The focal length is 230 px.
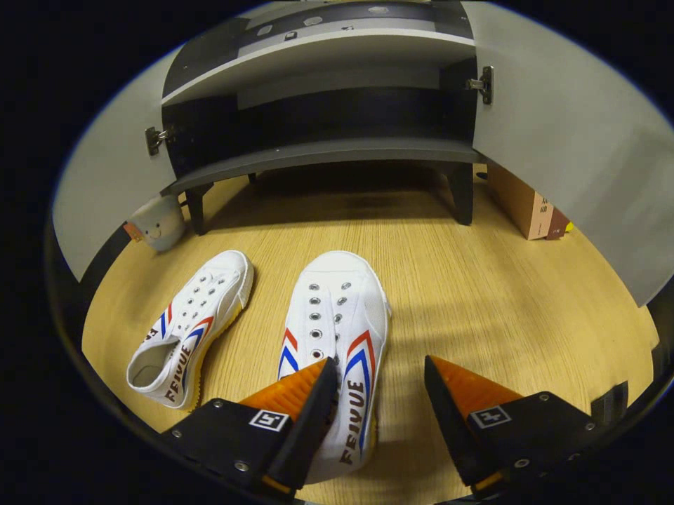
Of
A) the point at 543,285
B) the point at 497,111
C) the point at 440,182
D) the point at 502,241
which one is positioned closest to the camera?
the point at 497,111

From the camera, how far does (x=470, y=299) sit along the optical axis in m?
0.192

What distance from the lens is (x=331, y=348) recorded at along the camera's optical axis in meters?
0.145

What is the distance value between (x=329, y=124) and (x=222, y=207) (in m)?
0.319

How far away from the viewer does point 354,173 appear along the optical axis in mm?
474

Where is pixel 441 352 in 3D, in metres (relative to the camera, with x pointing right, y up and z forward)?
(0.085, -0.097, 0.157)

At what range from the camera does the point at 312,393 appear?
0.310ft

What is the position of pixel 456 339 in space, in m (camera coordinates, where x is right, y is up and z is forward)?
(0.101, -0.087, 0.163)

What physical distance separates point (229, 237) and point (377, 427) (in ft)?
1.142

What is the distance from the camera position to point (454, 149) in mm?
208

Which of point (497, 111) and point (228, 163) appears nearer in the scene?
point (497, 111)

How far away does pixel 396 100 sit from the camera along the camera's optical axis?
38.4 cm

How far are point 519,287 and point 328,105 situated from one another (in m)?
0.541

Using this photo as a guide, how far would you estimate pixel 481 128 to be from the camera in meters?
0.179

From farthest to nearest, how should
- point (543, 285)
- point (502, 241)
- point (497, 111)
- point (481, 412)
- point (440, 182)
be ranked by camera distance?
point (440, 182) → point (502, 241) → point (543, 285) → point (497, 111) → point (481, 412)

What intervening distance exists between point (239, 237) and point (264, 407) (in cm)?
30.1

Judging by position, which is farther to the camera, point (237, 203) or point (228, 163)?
point (237, 203)

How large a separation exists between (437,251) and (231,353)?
0.264 m

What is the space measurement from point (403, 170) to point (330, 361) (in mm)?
475

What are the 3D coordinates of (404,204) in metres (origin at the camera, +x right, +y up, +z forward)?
(0.109, 0.090, 0.347)

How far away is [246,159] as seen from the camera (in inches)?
10.71

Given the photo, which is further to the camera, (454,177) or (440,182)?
(440,182)

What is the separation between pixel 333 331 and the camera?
155mm
